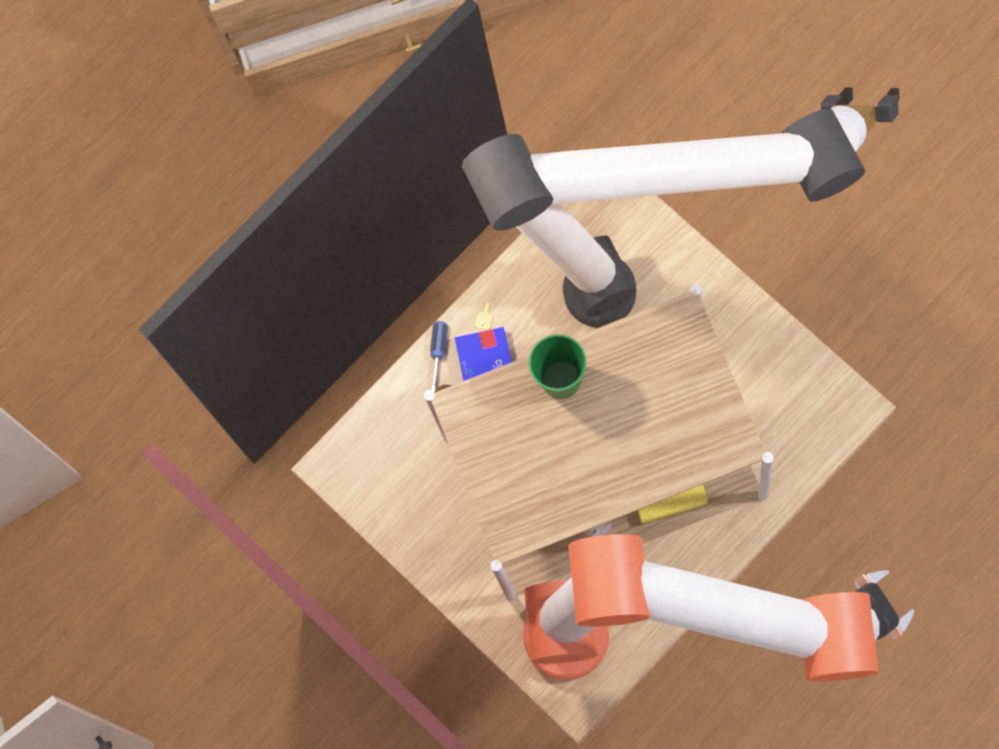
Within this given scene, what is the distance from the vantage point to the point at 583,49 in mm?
5053

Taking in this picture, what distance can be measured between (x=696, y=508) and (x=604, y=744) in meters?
0.916

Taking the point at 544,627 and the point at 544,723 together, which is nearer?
the point at 544,627

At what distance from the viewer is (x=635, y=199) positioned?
4090mm

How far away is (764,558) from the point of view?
4.798 m

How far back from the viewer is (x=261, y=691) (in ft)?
15.785

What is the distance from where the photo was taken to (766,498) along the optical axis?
3.957 meters

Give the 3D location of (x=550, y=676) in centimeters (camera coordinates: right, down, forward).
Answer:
(7.7, 45.3, 391.3)

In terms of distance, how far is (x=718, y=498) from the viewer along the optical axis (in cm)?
396.3

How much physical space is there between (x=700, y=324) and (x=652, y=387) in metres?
0.115

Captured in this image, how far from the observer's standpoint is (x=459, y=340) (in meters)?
4.029

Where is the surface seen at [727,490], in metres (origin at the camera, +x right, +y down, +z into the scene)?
(0.346, 0.176, 3.965)

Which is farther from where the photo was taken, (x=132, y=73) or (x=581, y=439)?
(x=132, y=73)

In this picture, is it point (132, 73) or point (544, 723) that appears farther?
point (132, 73)

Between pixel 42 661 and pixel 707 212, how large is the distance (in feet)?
4.945

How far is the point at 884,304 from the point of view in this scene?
4.892 meters

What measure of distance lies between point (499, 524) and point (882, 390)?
1.379 metres
